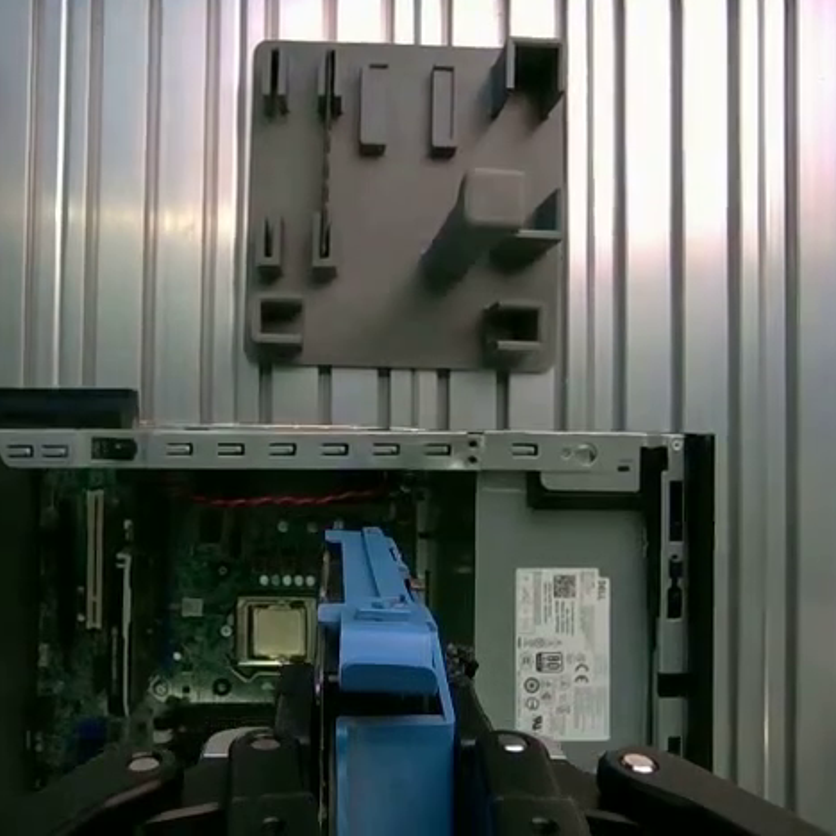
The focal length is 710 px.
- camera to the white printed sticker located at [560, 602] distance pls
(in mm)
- ~316 mm
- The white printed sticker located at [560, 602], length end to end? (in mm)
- ~77 mm
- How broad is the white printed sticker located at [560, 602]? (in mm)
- ~41 mm
